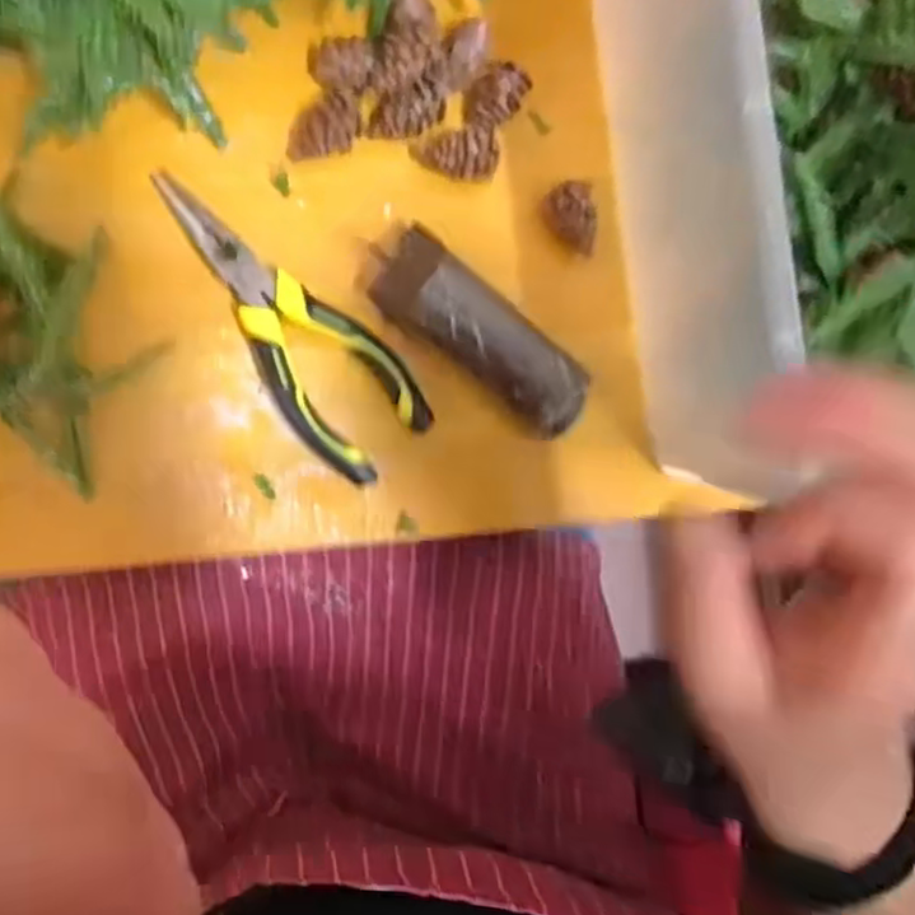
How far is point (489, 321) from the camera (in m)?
0.381
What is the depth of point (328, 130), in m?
0.383
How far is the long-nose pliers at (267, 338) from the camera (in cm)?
38.9
